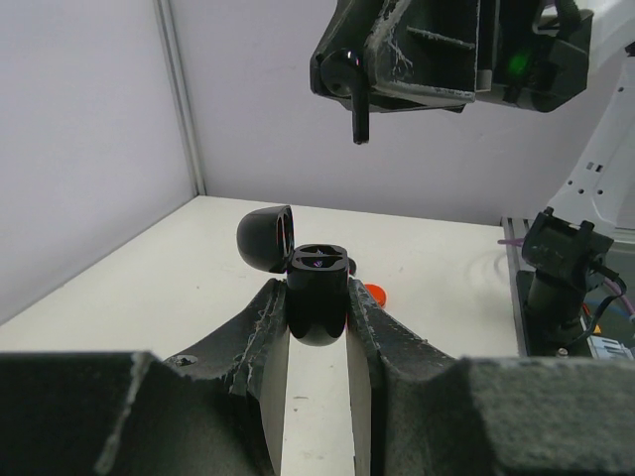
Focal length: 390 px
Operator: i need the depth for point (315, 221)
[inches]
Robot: 32.0 in.
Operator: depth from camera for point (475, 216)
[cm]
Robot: 81.8 cm.
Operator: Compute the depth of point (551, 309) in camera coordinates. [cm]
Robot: 49.4 cm.
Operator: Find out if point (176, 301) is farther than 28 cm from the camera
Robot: Yes.
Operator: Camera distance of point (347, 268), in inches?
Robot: 5.0 in.
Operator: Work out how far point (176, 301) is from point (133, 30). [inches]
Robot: 21.8 in.
